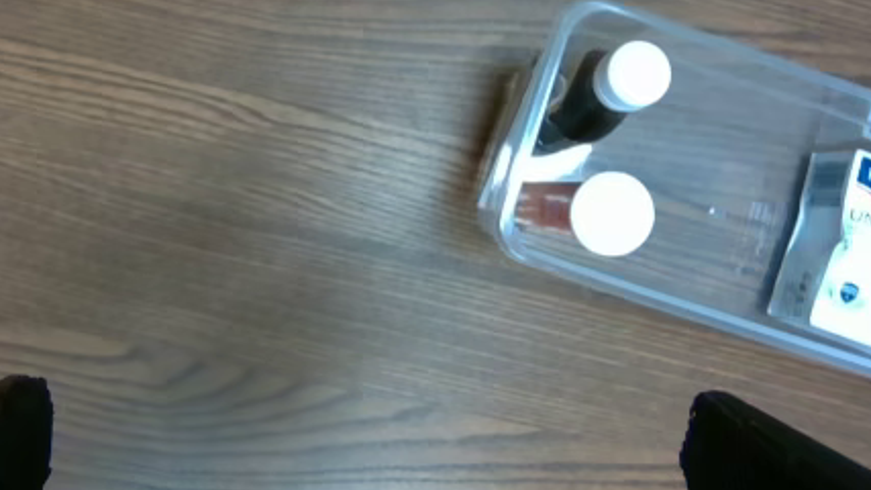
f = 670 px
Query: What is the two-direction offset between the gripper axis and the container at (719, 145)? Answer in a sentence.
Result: To line the gripper up with the container at (719, 145) in its own frame, it should move 23 centimetres right and 9 centimetres down.
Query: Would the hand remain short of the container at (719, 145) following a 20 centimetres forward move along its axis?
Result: Yep.
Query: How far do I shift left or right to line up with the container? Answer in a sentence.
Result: For the fingers to line up with the container, the hand should shift 23 centimetres right.
